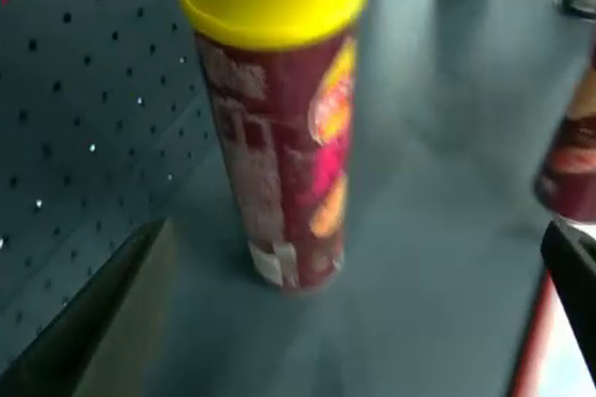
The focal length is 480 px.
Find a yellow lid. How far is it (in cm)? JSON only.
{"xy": [258, 18], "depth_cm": 16.3}
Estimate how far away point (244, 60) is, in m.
0.176
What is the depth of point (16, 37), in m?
0.223
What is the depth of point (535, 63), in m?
0.456
